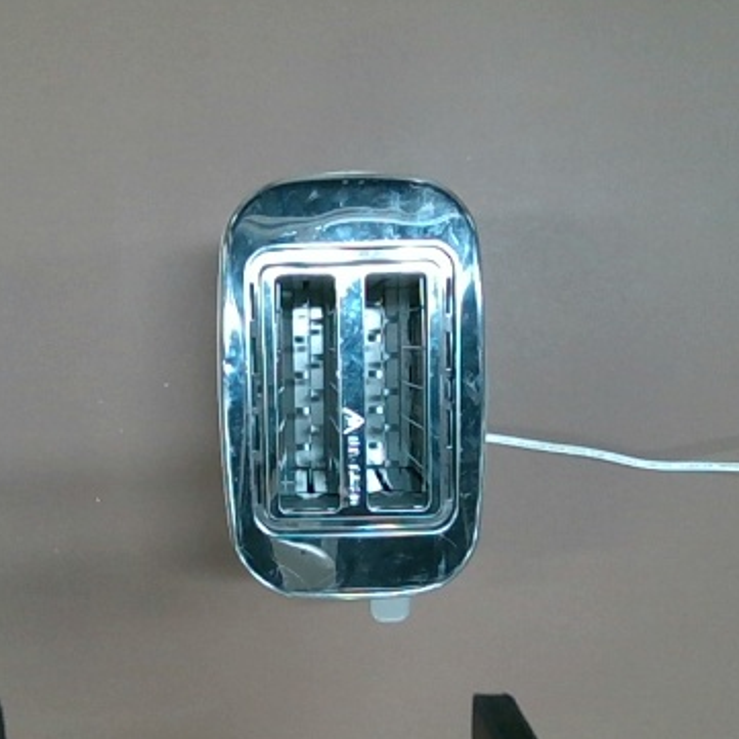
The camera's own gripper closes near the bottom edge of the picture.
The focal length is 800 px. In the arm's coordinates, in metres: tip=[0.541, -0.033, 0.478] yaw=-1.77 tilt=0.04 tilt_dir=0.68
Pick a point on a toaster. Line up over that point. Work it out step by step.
Toaster: at (353, 418)
Spot straight below the gripper: (287, 473)
Error right in the image ≈ 0.040 m
Error up in the image ≈ 0.035 m
Image right, in the arm's axes = (cos(yaw), sin(yaw)) = (cos(-1.77), sin(-1.77)) = (-0.198, -0.980)
Image up, in the arm's axes = (-sin(yaw), cos(yaw)) = (0.980, -0.198)
Move = error right × image right + error up × image up = 0.040 × (-0.198, -0.980) + 0.035 × (0.980, -0.198) = (0.026, -0.046) m
New position = tip + move = (0.541, -0.033) + (0.026, -0.046) = (0.567, -0.079) m
Length of the move = √(0.026² + (-0.046)²) = 0.053 m
Lined up to begin with (within 0.02 m)? 0.053 ≥ 0.02, so no
